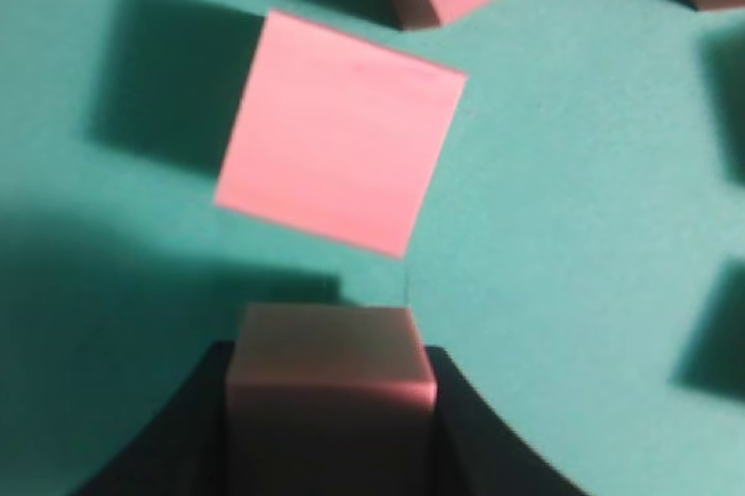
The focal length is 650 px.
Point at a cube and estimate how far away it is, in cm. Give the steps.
Pixel: (329, 363)
Edges: (226, 422), (431, 422)
Span in pixels = 431 - 226 = 205 px
Actual span ≈ 3.0 cm
Depth = focal length · actual span / span in pixels = 650 · 3.0 / 205 = 9.5 cm
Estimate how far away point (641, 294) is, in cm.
13.8
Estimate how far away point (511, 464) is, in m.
0.080
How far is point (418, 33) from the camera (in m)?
0.124
